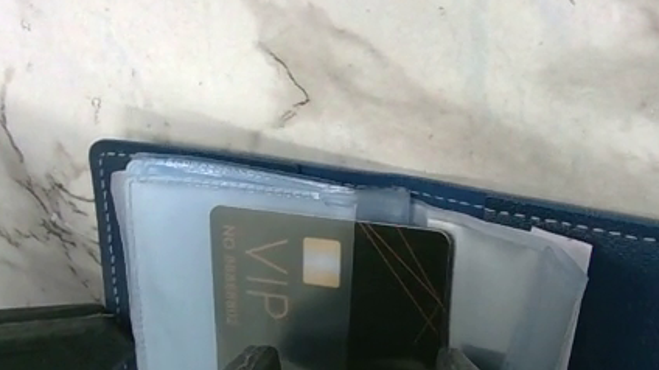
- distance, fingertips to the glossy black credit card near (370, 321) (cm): 1.0
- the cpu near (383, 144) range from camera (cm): can't see any cpu
